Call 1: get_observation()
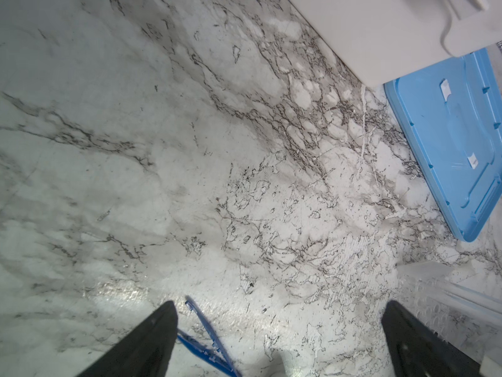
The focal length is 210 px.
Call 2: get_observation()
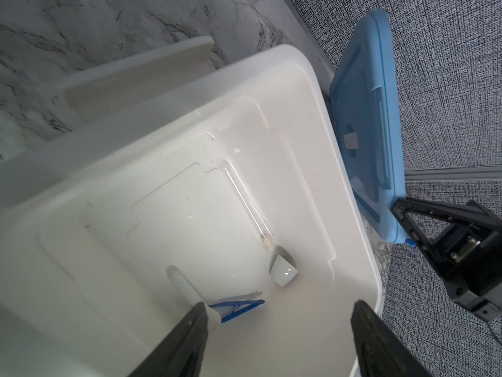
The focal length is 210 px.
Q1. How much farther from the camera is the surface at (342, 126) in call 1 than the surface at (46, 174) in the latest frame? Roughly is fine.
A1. 169 mm

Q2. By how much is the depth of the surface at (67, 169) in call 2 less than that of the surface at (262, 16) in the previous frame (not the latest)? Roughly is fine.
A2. 134 mm

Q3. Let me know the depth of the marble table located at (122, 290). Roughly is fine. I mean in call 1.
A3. 198 mm

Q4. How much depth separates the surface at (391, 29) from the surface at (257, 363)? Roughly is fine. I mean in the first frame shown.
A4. 47 mm

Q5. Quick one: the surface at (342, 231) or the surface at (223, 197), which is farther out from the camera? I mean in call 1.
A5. The surface at (342, 231)

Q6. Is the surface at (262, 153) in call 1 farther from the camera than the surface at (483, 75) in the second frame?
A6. No

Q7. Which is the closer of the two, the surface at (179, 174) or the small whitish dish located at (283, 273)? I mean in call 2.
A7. The surface at (179, 174)

